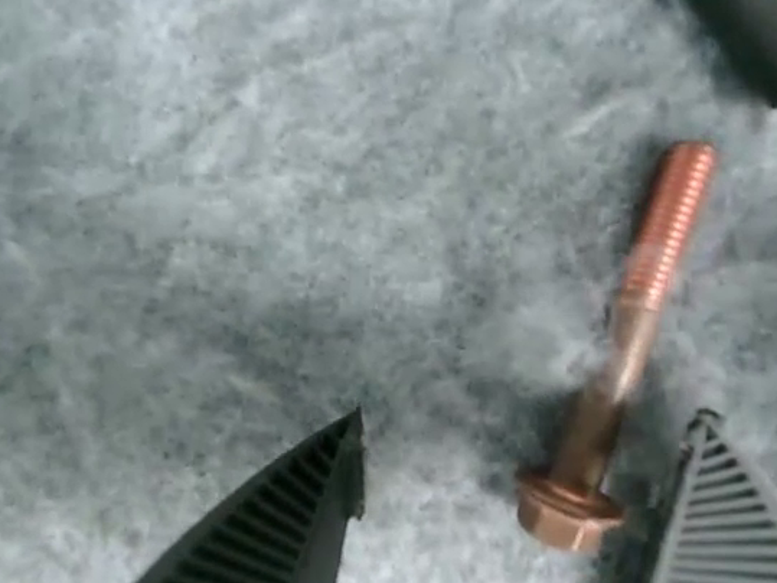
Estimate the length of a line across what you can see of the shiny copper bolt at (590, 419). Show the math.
True span ≈ 6.5 cm
Edges: (557, 547), (650, 190)
Apparent span = √((650 - 557)² + (547 - 190)²) = 369 px
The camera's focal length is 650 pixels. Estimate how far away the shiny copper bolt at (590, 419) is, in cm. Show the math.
Distance = focal length × true span / apparent span = 650 × 6.5 / 369 = 11.4 cm
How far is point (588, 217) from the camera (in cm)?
11.7
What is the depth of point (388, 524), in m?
0.128
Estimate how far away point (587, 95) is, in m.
0.113
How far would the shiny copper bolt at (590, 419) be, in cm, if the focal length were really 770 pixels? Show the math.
Distance = focal length × true span / apparent span = 770 × 6.5 / 369 = 13.6 cm
